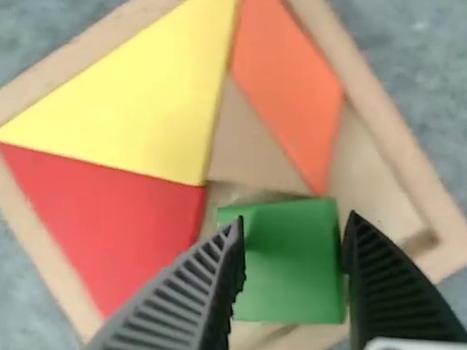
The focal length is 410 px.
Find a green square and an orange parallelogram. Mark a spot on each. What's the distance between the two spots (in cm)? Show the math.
Green square: pixel (291, 279), depth ≈ 12.4 cm
Orange parallelogram: pixel (291, 96), depth ≈ 12.8 cm
Difference across the image ≈ 5.6 cm
Depth difference = 12.8 - 12.4 = 0.4 cm
Total distance = √(difference across the image² + depth difference²) = √(5.6² + 0.4²) = 5.6 cm
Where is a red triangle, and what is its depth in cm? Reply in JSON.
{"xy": [107, 219], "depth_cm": 13.3}
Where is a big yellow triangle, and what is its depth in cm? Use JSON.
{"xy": [135, 106], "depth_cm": 13.1}
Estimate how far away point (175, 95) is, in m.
0.130
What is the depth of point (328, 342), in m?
0.129
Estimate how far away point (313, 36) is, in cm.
12.9
